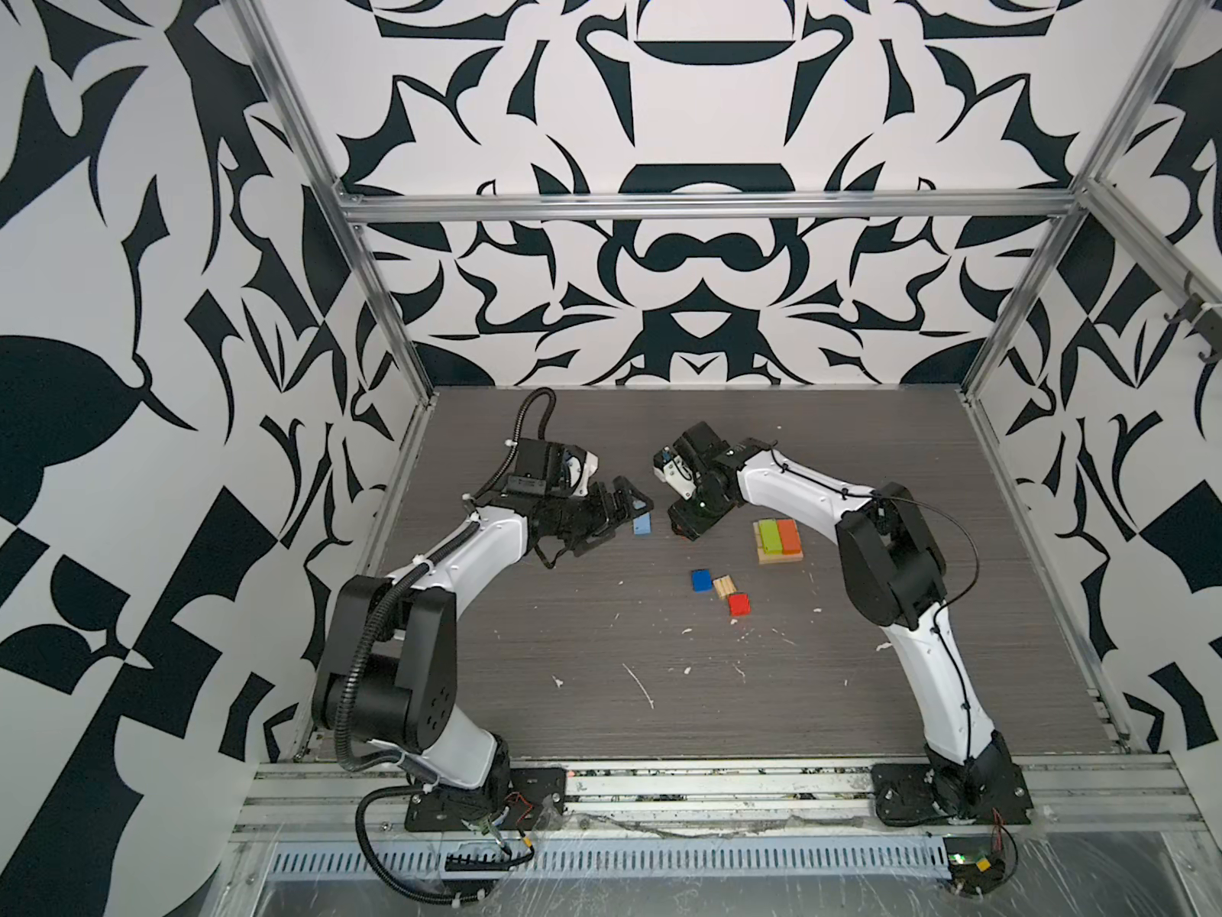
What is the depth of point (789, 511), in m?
0.699
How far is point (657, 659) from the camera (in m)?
0.876
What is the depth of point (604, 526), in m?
0.802
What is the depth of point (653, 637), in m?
0.900
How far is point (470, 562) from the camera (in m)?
0.548
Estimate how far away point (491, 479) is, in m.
0.732
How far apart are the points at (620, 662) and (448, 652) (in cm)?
42.6
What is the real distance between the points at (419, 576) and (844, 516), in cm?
41.5
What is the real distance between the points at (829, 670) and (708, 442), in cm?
38.8
